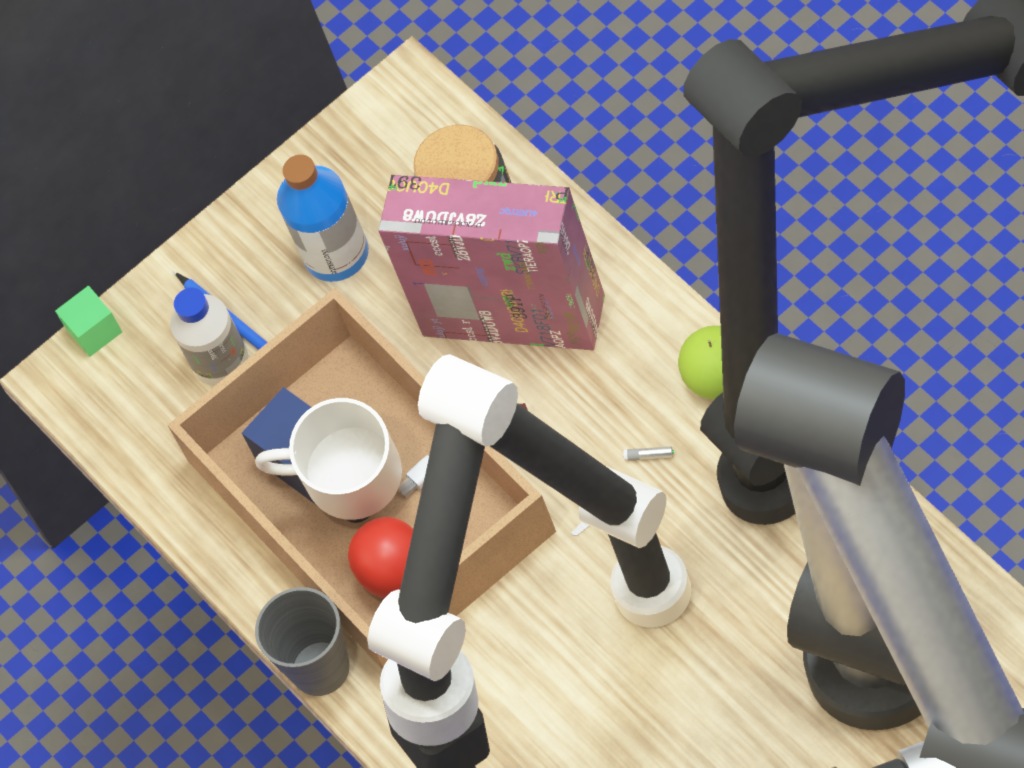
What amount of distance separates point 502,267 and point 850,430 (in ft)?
2.041

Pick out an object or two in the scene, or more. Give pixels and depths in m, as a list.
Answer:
- bottle [206, 335]: 3.576 m
- cup [304, 640]: 3.491 m

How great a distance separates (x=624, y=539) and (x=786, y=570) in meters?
0.218

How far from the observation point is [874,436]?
2.958m

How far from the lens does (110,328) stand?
3.678 m

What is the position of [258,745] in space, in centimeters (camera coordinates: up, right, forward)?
(-39.5, -27.7, 426.8)

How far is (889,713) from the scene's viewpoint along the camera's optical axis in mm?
3336

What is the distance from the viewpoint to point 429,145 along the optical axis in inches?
141.22

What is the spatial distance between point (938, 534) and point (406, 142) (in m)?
0.668

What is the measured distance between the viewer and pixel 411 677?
9.880 feet

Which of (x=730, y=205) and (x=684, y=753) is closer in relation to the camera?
(x=730, y=205)

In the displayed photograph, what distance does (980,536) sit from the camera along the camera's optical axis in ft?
13.867

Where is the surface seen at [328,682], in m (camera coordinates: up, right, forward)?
(-0.264, -0.162, 3.453)

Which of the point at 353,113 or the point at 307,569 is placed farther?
the point at 353,113

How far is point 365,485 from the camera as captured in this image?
342.2cm

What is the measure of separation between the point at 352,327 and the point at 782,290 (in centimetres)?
92.7

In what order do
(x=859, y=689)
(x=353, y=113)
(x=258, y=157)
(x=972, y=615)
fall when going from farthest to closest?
(x=258, y=157) → (x=353, y=113) → (x=859, y=689) → (x=972, y=615)

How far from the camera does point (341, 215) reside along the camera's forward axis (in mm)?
3600
